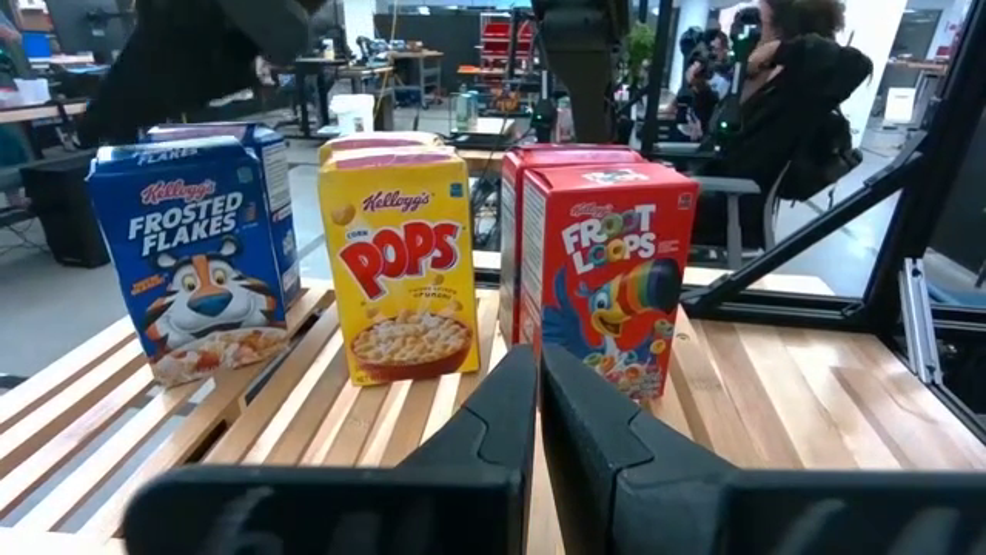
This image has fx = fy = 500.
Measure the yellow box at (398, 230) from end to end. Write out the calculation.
Real size ≈ 12.5 cm
Edges: (389, 149), (416, 377)
Apparent size = √((416 − 389)² + (377 − 149)²) = 230 px
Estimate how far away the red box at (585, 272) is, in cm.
24.5
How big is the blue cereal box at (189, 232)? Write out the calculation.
Real size ≈ 13.0 cm
Edges: (164, 141), (227, 367)
Apparent size = √((227 − 164)² + (367 − 141)²) = 235 px
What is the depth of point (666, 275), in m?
0.24
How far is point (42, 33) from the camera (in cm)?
331.4
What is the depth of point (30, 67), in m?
3.02
